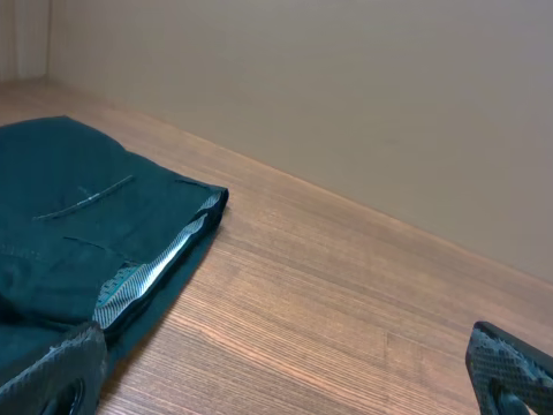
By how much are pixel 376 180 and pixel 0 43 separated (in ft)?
1.990

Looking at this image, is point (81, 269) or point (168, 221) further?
point (168, 221)

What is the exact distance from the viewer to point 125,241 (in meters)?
0.334

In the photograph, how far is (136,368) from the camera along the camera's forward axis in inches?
10.30

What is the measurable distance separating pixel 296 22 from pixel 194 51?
16.6 cm

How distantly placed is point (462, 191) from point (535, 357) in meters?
0.557

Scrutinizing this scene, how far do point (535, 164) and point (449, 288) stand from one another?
0.747 ft

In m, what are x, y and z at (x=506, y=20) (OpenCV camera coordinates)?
(0.292, -0.237, 0.459)

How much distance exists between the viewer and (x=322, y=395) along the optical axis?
288 mm

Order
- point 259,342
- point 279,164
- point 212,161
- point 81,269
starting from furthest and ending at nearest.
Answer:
point 279,164 → point 212,161 → point 259,342 → point 81,269

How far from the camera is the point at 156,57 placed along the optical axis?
1.972 ft

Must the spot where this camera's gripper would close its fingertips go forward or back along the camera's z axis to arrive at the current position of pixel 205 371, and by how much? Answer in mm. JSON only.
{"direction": "forward", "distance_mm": 181}

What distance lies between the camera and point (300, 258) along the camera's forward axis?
0.436 metres

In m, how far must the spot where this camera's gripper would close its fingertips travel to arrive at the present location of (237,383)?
0.207

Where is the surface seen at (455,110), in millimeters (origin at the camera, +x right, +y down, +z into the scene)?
(255, -138, 521)

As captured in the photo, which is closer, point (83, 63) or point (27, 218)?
point (27, 218)

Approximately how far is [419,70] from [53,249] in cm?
48.5

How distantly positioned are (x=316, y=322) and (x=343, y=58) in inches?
14.62

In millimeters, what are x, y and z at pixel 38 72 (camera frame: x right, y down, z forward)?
(-405, -231, 647)

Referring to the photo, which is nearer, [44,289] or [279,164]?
[44,289]

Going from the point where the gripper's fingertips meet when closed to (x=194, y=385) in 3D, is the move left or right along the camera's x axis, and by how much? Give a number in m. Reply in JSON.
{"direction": "left", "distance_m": 0.060}

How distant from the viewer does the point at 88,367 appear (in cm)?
8.8

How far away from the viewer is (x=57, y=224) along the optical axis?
1.065ft

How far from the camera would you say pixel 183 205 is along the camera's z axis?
39.8 cm

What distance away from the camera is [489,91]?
0.499 m

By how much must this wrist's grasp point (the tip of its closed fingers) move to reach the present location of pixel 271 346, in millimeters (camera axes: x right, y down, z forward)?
(-7, 83, 219)

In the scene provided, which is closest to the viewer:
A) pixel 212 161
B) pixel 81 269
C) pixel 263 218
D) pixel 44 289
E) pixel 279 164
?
pixel 44 289
